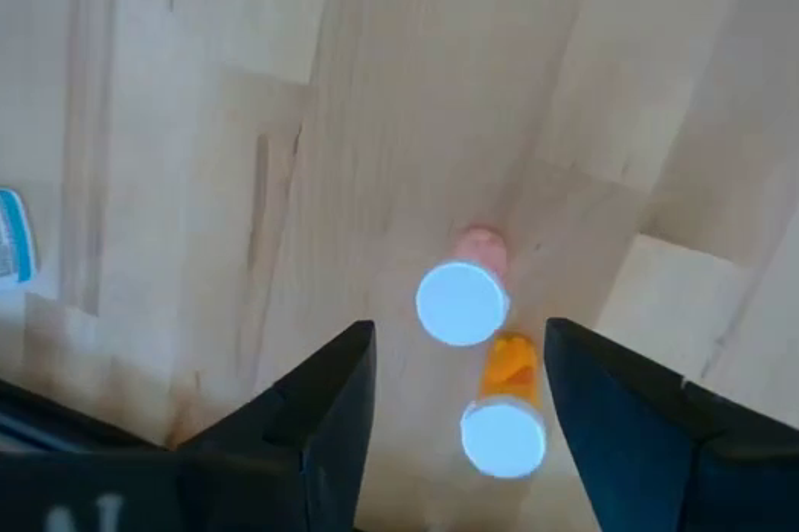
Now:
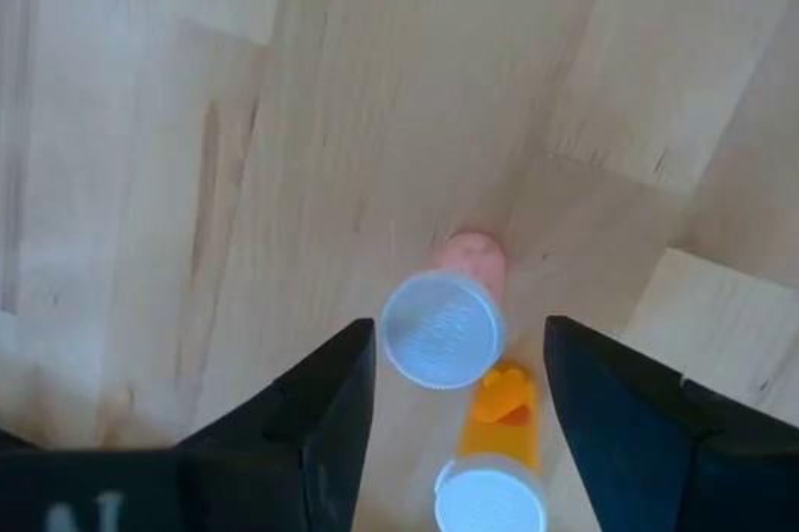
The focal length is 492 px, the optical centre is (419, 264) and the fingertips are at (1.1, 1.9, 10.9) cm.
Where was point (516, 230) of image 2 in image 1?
[515, 225]
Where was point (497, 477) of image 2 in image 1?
[510, 410]
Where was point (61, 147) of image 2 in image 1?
[136, 169]
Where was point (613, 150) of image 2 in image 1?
[588, 158]
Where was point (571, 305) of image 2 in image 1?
[562, 285]
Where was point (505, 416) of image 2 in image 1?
[512, 376]
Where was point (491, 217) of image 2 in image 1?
[494, 215]
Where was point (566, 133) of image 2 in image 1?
[551, 146]
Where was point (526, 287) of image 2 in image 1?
[525, 271]
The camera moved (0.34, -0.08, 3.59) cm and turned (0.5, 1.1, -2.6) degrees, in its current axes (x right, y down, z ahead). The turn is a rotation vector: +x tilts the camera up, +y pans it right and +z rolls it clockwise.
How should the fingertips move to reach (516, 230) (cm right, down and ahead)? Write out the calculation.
Match in image 1: (515, 225)
Lens distortion: small
With the camera's turn undone = (515, 225) rotated by (-0.5, -1.1, 2.6) degrees = (507, 234)
Parallax in x = 507 − 516 = -9 px, too small to triangulate
Depth by eye ≈ 14.6 cm
Right of the camera = (x − centre x) × depth ÷ focal length = (516 − 419) × 14.6 ÷ 492 = 2.9 cm
Down from the camera = (y − centre y) × depth ÷ focal length = (230 − 264) × 14.6 ÷ 492 = -1.0 cm
From the fingertips = (right, down, depth) − fingertips = (2.9, -1.0, 14.6) − (1.1, 1.9, 10.9) = (1.8, -2.9, 3.7) cm
Would the fingertips close on that exact spot? no
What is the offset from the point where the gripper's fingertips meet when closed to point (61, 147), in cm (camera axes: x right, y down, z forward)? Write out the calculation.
Match in image 1: (136, 169)
Lens distortion: small
With the camera's turn undone = (136, 169) rotated by (-0.5, -1.1, 2.6) degrees = (128, 159)
Parallax in x = 128 − 61 = 67 px
Pixels from centre = 128 − 419 = -291 px
Depth = (focal length × move right − pixels from centre × move ahead) ÷ parallax = (492 × 0.34 − (-291) × 3.59) ÷ 67 = (167.28 − (-1044.69)) ÷ 67 = 1211.97 ÷ 67 = 18.1 cm
Right of the camera ≈ -13.4 cm
Down from the camera ≈ -4.4 cm
From the fingertips = (right, down, depth) − fingertips = (-13.4, -4.4, 18.1) − (1.1, 1.9, 10.9) = (-14.5, -6.3, 7.2) cm
Would the fingertips close on that exact spot? no
